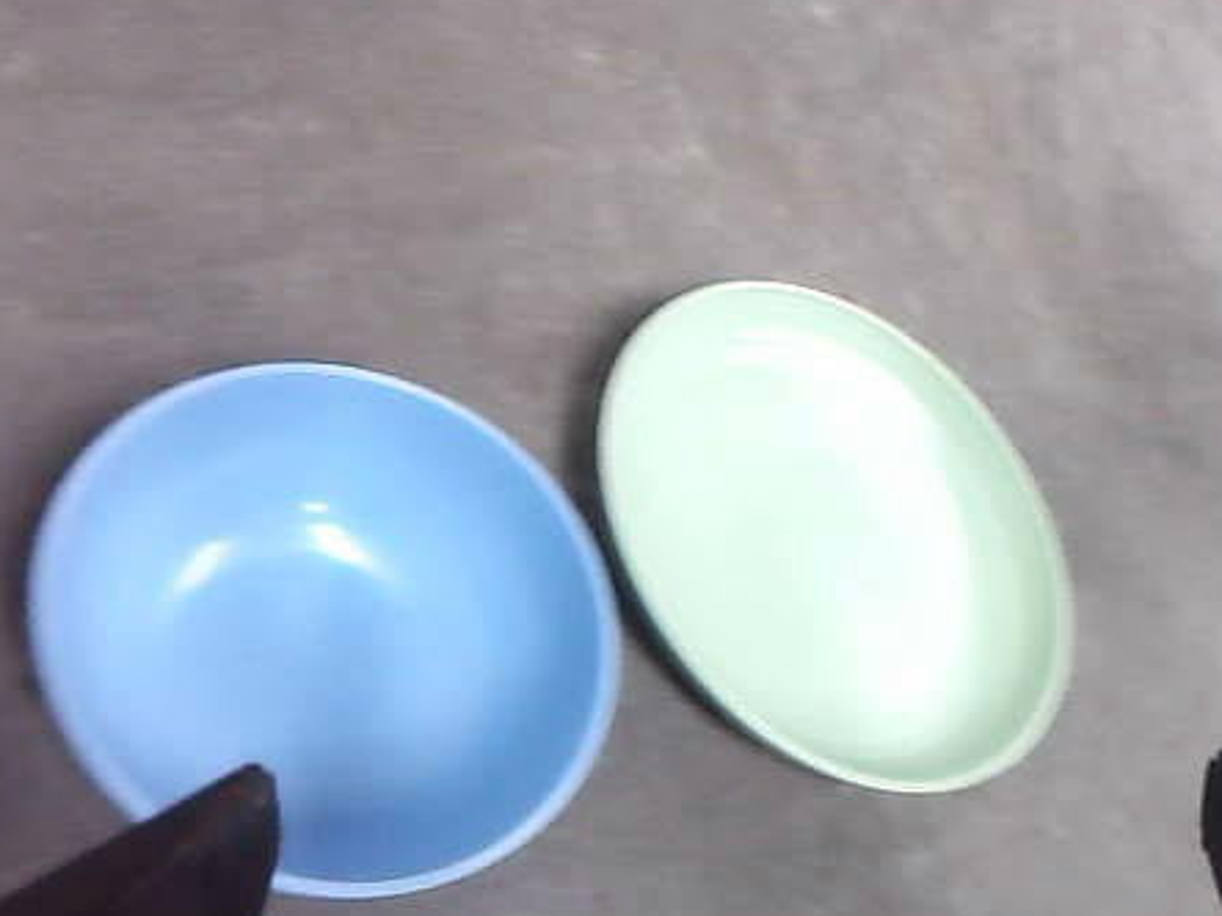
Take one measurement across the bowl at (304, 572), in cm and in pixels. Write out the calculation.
Physical size ≈ 14.3 cm
Opposite edges: (55, 490), (593, 759)
Apparent size = √((593 − 55)² + (759 − 490)²) = 602 px
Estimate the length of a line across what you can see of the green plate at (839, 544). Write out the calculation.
Physical size ≈ 20.0 cm
Opposite edges: (676, 301), (991, 774)
Apparent size = √((991 − 676)² + (774 − 301)²) = 568 px
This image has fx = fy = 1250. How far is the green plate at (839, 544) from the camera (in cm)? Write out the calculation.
Distance = focal length × physical size / apparent size = 1250 × 20.0 / 568 = 44.0 cm
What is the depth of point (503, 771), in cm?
33.0
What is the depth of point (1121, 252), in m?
0.694
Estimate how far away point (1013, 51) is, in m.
0.740
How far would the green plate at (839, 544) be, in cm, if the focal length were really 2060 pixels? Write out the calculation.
Distance = focal length × physical size / apparent size = 2060 × 20.0 / 568 = 72.5 cm
